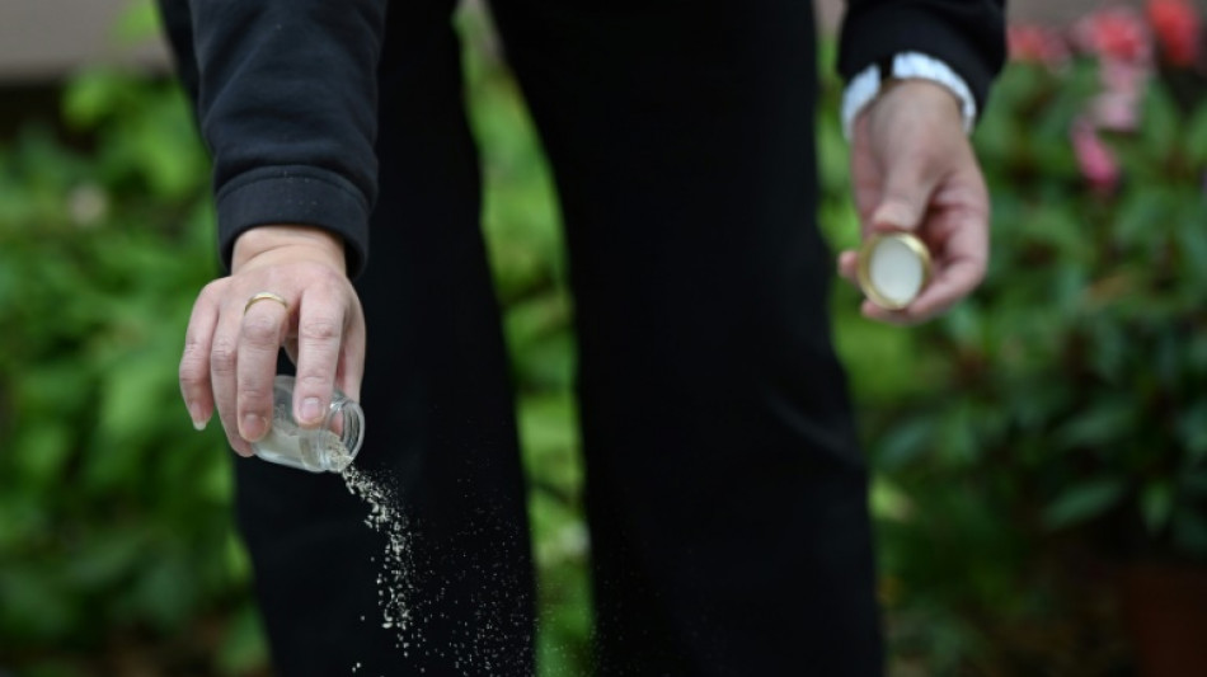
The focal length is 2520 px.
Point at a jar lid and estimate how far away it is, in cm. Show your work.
Pixel: (893, 268)
Edge pixels: (886, 309), (900, 231)
Size in pixels = √((900 − 886)² + (309 − 231)²) = 79 px
Real size ≈ 4.7 cm
Distance = focal length × real size / size in pixels = 2520 × 4.7 / 79 = 149.9 cm
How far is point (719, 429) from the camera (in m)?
1.507
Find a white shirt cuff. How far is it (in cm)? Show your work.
Pixel: (905, 71)
Edge pixels: (842, 93), (967, 83)
Size in pixels = √((967 − 842)² + (93 − 83)²) = 125 px
Real size ≈ 7.6 cm
Distance = focal length × real size / size in pixels = 2520 × 7.6 / 125 = 153.2 cm
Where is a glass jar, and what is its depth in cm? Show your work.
Pixel: (311, 441)
Edge pixels: (269, 428), (364, 440)
Size in pixels = √((364 − 269)² + (440 − 428)²) = 96 px
Real size ≈ 4.5 cm
Distance = focal length × real size / size in pixels = 2520 × 4.5 / 96 = 118.1 cm
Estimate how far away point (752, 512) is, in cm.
152.5
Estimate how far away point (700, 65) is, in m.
1.464
